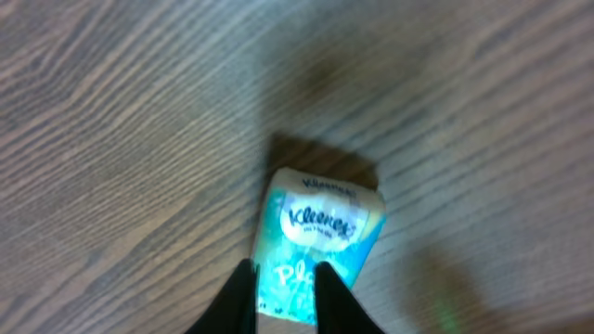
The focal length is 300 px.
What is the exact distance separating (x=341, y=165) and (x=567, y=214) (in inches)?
4.66

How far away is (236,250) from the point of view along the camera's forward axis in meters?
0.172

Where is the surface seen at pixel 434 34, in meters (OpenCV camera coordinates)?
(0.057, -0.053, 0.120)

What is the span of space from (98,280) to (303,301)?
0.453 feet

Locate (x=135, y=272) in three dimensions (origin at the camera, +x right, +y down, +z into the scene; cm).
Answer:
(-9.7, 6.5, 18.2)

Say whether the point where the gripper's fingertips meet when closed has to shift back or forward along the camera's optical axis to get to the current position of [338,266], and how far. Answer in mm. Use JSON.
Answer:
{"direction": "forward", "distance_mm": 34}

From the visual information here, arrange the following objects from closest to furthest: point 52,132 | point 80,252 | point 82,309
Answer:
point 52,132 < point 80,252 < point 82,309

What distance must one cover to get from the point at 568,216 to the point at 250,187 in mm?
162

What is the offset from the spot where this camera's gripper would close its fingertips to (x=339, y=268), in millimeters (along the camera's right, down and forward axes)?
(19, 10, 35)

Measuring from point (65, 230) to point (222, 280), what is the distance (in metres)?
0.095

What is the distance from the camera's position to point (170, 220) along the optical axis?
0.165 meters

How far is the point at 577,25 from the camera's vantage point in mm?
116

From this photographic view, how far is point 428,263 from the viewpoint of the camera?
0.552ft

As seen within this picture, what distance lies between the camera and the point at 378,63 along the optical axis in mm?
126

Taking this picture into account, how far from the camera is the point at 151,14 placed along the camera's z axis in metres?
0.122

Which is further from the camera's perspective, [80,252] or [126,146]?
[80,252]

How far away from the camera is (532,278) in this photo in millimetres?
169

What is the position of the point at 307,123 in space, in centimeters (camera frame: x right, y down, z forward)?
(0.6, -1.9, 13.9)

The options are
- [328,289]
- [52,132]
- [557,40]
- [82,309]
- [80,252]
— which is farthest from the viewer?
[82,309]

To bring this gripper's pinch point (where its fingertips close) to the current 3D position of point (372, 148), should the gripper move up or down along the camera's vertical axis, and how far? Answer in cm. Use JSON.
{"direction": "up", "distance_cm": 4.3}

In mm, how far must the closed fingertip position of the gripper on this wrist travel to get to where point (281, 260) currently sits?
36

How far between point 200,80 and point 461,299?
190 millimetres

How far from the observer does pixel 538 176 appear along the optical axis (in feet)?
0.470

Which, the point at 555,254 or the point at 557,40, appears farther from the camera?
the point at 555,254

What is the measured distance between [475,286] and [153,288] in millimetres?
194

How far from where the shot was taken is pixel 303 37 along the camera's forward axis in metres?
0.123

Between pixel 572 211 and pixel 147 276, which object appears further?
pixel 147 276
